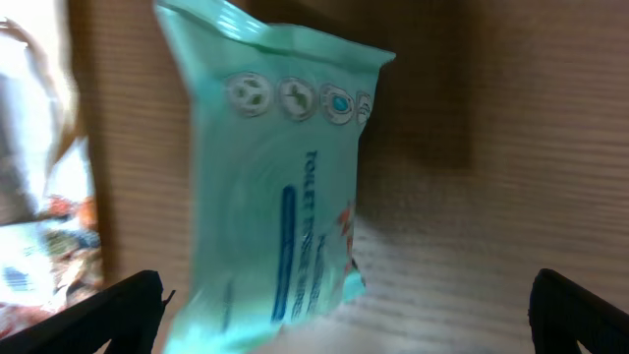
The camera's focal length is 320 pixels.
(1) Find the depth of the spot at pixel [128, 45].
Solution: approx. 145 mm
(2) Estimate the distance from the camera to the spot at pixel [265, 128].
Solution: approx. 92 mm
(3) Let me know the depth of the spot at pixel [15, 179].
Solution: approx. 140 mm
